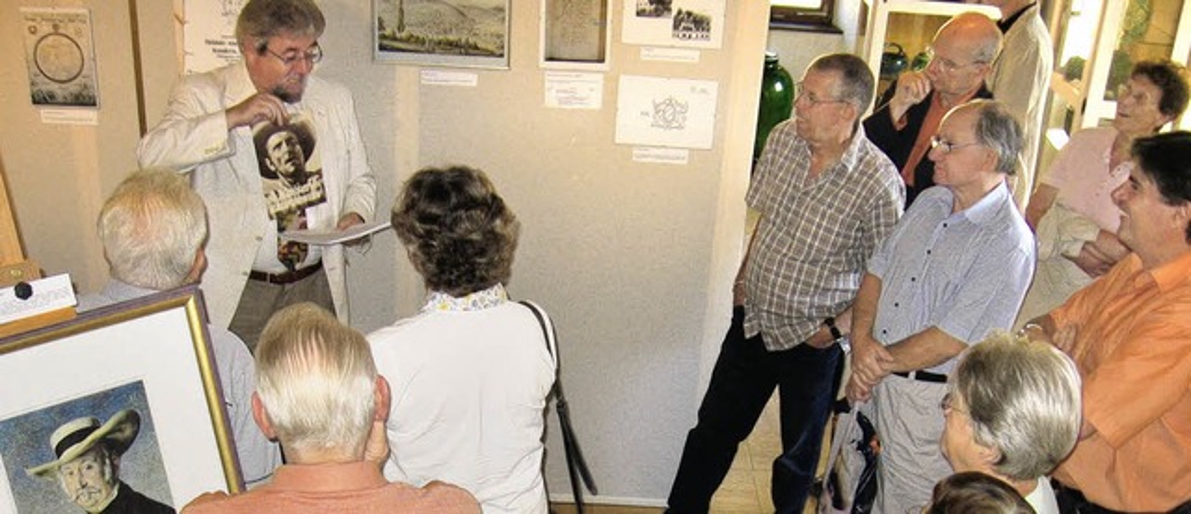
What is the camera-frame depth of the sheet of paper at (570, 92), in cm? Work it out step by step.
Edges: (543, 89), (603, 91)
Physical size parallel to the image plane: about 19.0 cm
Size in pixels = sqrt((603 - 543)^2 + (91 - 89)^2) = 60 px
Focal length: about 960 px
Distance = focal length * physical size / size in pixels = 960 * 19.0 / 60 = 304.0 cm
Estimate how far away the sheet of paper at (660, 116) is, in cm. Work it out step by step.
Edges: (615, 112), (716, 112)
Physical size parallel to the image plane: about 32.2 cm
Size in pixels = 716 - 615 = 101 px
Distance = focal length * physical size / size in pixels = 960 * 32.2 / 101 = 306.1 cm
